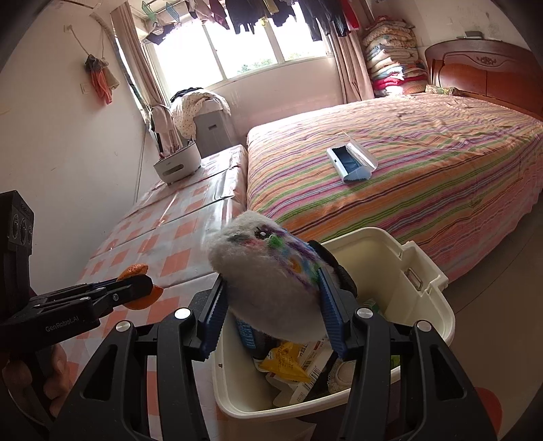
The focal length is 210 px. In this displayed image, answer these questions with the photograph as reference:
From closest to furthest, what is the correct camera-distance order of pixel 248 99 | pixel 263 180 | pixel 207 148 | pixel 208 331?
pixel 208 331 < pixel 263 180 < pixel 207 148 < pixel 248 99

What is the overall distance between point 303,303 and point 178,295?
21.9 centimetres

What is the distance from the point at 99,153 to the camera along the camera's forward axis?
2.723 ft

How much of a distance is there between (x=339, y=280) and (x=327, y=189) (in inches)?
9.95

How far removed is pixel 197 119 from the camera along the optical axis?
1874 millimetres

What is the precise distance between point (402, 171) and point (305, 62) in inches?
106.52

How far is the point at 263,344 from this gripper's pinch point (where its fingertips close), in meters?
0.136

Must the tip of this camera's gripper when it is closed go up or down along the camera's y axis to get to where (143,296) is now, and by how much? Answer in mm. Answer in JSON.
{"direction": "down", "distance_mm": 25}

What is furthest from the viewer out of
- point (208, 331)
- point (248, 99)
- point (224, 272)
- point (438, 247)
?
point (248, 99)

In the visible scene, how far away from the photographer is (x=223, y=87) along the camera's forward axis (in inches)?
86.48

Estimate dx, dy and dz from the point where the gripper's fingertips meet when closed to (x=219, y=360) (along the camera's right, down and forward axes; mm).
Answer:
(-51, 91, 30)

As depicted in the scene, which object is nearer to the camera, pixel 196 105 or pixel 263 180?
pixel 263 180

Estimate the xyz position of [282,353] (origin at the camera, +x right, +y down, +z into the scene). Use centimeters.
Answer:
(1.0, 14.4, 19.6)

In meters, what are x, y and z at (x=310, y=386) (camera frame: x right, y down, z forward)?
(0.045, 0.198, 0.191)

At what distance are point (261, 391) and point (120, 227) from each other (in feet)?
2.441

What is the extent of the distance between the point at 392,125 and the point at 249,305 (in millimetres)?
731

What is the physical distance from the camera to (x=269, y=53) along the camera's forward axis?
2057 mm

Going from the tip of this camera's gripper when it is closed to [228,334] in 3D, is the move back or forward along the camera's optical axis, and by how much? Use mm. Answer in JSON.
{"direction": "forward", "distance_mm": 68}

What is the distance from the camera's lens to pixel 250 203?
1.526 feet

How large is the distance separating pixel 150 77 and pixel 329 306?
2.056 m

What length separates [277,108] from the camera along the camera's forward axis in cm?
243.8

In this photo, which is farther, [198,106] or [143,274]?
[198,106]

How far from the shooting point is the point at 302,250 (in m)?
0.121

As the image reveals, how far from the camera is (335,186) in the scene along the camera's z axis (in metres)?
0.352

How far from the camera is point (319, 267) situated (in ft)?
0.380

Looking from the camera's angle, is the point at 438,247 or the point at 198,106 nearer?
the point at 438,247

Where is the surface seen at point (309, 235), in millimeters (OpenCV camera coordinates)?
(53, 18, 304)
